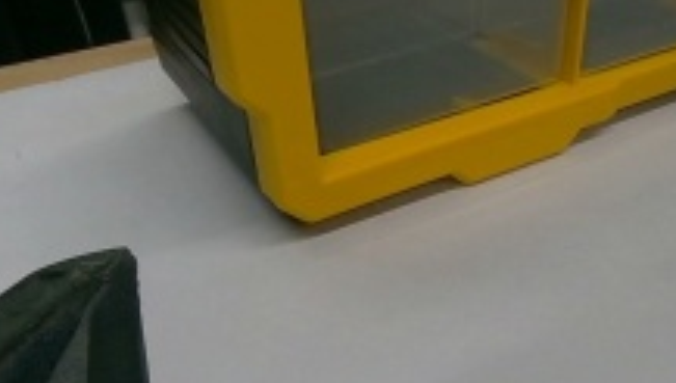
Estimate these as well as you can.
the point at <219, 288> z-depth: 229 mm
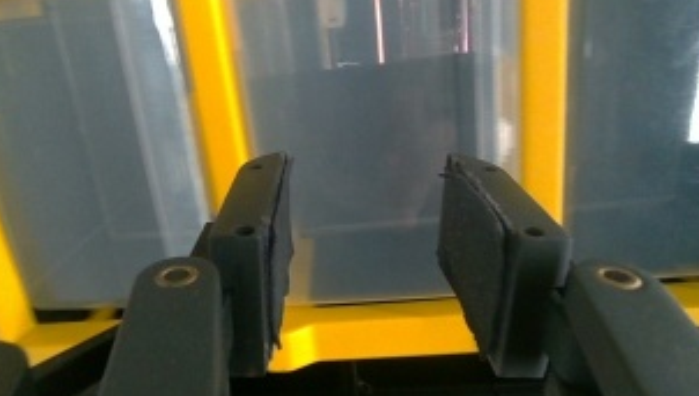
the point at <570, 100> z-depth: 152 mm
